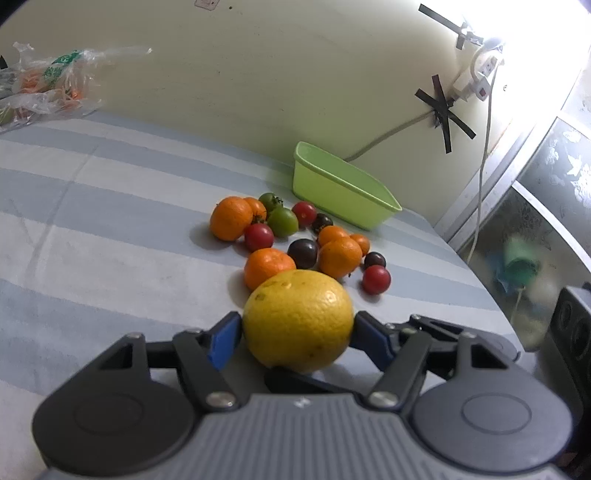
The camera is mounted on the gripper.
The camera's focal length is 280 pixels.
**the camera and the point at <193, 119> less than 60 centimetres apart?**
yes

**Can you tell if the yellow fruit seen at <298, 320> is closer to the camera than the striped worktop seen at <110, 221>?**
yes

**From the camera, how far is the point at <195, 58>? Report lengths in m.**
0.321 metres, roughly.

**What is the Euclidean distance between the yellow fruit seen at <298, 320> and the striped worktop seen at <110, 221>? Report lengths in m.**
The distance is about 0.168 metres.

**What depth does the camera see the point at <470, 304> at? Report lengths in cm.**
The depth is 39.8 centimetres.

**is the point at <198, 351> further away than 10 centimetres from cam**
no

